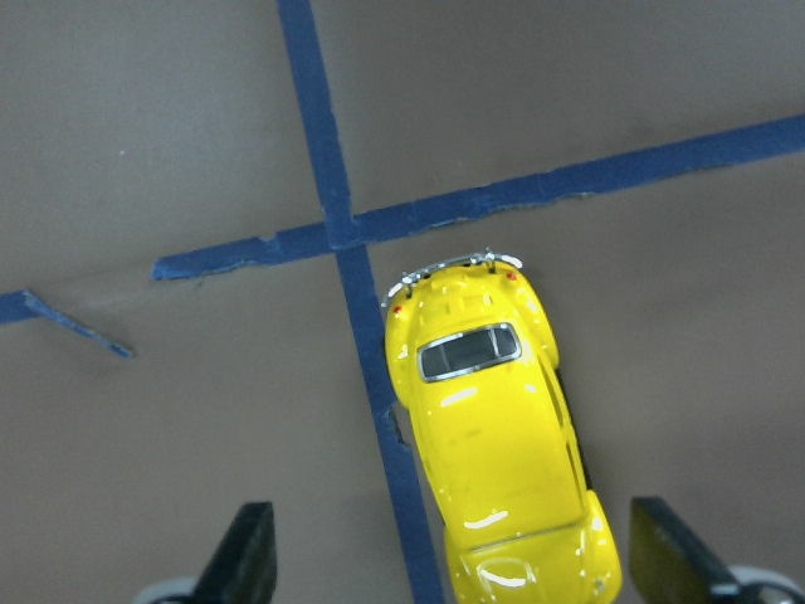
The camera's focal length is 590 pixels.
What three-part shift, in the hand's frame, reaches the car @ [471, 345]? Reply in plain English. 0.6 cm right, 4.7 cm up and 0.2 cm back, relative to the hand.
